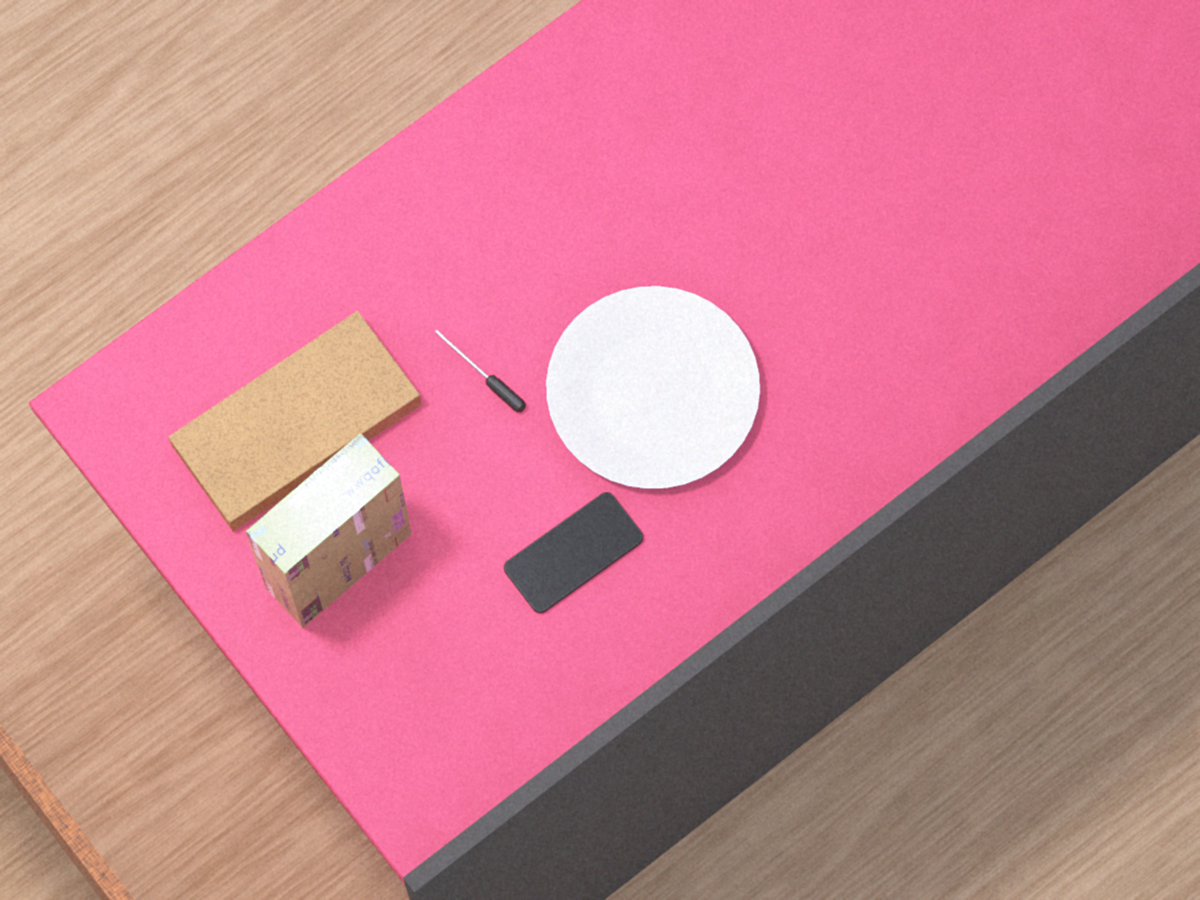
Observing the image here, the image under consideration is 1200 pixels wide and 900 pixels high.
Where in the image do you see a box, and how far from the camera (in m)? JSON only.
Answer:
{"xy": [330, 530], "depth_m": 4.054}

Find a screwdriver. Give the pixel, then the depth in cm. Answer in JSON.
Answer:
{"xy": [493, 382], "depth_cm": 432.1}

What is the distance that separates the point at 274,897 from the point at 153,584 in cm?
44.3

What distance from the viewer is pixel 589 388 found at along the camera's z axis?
14.201 feet

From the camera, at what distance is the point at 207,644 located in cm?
492.9

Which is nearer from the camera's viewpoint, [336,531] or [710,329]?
[336,531]

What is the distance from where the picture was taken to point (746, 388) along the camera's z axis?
431.2 centimetres

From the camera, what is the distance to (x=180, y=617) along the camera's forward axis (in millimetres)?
4940

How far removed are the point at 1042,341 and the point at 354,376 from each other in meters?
0.780

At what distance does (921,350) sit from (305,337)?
700mm

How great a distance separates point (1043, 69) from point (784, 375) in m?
0.484

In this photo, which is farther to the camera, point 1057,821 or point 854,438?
point 1057,821

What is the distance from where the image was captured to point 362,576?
168.01 inches

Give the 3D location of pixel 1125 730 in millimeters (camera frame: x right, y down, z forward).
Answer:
(670, 358, 4880)

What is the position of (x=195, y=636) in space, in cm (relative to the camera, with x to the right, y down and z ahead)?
(-52.1, 24.0, 493.2)

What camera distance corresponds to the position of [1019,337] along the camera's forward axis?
171.12 inches

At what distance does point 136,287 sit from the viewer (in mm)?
5080

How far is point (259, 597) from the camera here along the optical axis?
4263 millimetres

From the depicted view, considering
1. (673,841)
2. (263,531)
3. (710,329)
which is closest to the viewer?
(263,531)
